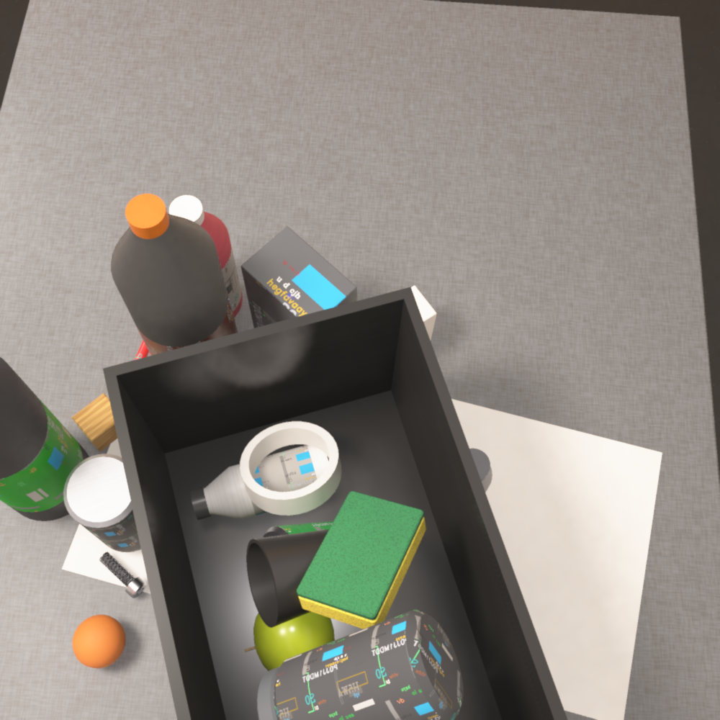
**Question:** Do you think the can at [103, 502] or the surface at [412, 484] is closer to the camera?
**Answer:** the can at [103, 502]

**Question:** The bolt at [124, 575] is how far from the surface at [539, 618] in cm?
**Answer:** 40.0 centimeters

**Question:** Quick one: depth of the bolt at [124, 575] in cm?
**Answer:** 87.1 centimeters

